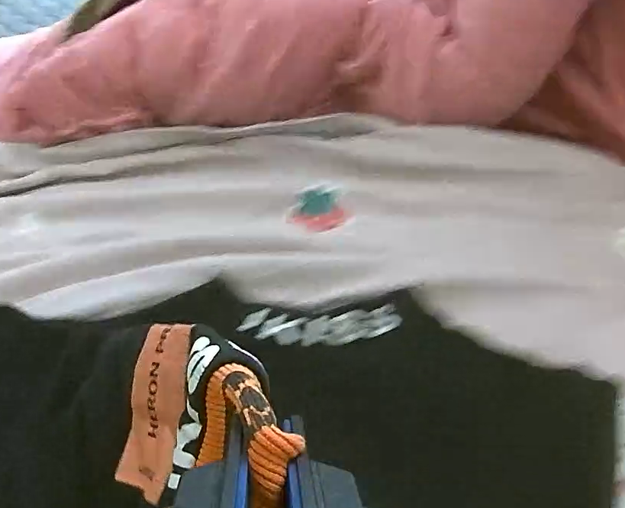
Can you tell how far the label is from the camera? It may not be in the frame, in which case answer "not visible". About 15.2 centimetres from the camera.
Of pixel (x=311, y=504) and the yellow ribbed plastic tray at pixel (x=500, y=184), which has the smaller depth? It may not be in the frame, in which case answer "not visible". not visible
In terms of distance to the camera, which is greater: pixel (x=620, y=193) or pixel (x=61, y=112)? Farther: pixel (x=61, y=112)
